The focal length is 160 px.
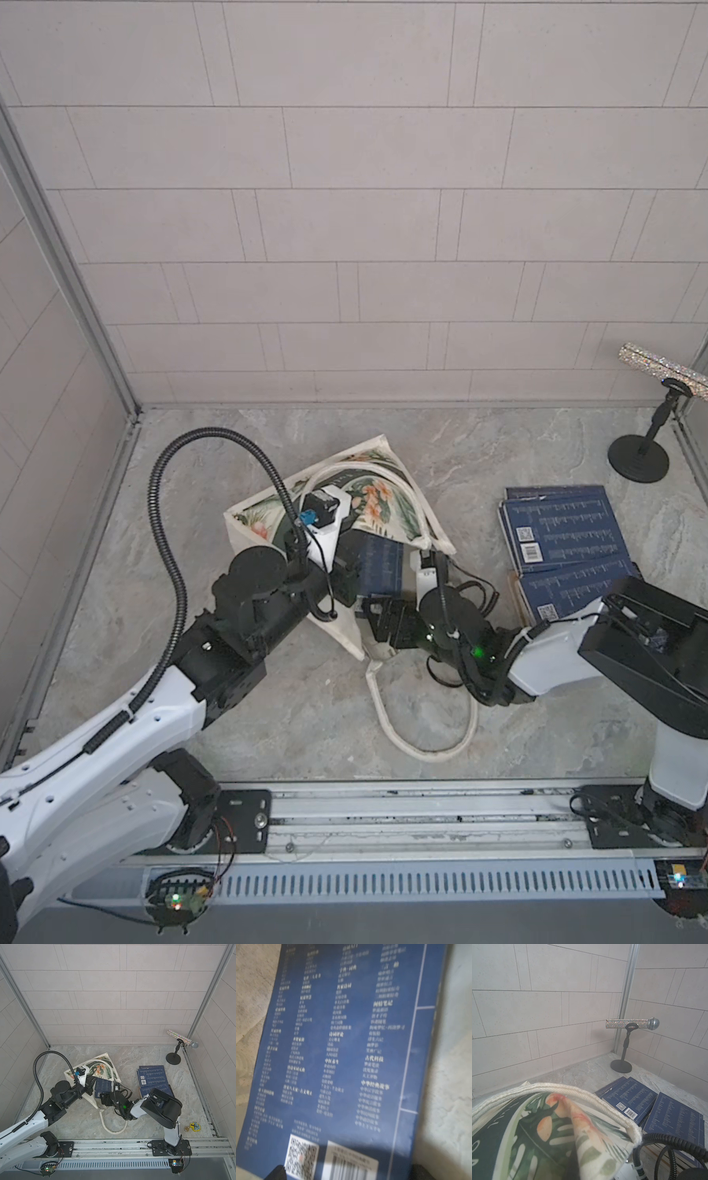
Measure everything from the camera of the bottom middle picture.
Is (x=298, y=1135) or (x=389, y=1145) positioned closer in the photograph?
(x=389, y=1145)

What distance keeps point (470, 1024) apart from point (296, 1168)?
0.444 feet

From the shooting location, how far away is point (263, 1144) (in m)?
0.126

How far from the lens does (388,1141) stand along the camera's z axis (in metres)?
0.090

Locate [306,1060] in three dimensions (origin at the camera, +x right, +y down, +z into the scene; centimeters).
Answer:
(-3.7, 0.0, 12.4)

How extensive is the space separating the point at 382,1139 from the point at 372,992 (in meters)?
0.085

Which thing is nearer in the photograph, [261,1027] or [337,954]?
[337,954]

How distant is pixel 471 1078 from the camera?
8.6 centimetres

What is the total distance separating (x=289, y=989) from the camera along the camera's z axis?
14.5cm

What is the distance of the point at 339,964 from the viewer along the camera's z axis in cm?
12.6

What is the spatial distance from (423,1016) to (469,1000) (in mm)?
24

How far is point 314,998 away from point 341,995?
0.082ft

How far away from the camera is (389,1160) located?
8.8 centimetres

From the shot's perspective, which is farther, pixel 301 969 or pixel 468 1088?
pixel 301 969

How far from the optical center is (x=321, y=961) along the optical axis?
134 mm

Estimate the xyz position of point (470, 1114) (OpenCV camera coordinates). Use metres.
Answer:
(0.059, 0.025, 0.083)

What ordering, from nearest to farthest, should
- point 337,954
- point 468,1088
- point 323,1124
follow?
point 468,1088, point 323,1124, point 337,954

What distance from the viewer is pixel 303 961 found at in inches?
5.63

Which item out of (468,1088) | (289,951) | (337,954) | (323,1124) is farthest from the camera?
(289,951)

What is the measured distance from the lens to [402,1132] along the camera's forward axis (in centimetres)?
8.8

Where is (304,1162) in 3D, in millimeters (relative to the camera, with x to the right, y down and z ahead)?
(-35, 65, 107)

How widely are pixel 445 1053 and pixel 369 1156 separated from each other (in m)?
0.070

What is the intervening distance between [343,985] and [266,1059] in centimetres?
8.7
